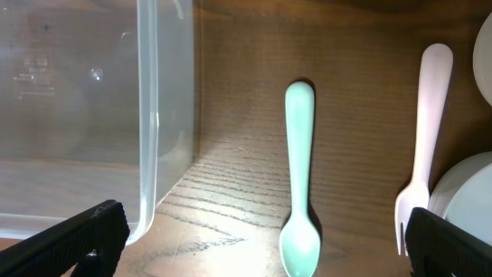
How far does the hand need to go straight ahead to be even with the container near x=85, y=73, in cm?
17 centimetres.

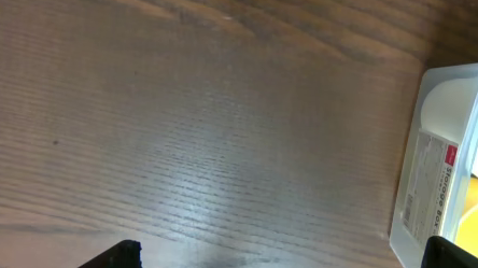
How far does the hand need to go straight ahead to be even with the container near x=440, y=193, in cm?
11 centimetres.

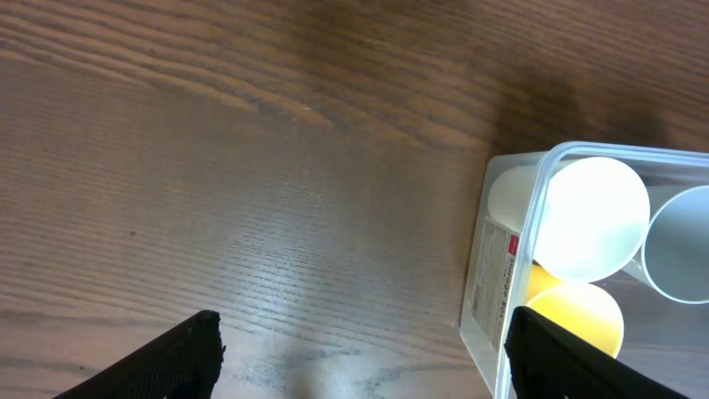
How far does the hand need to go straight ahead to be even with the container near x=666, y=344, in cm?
17 centimetres.

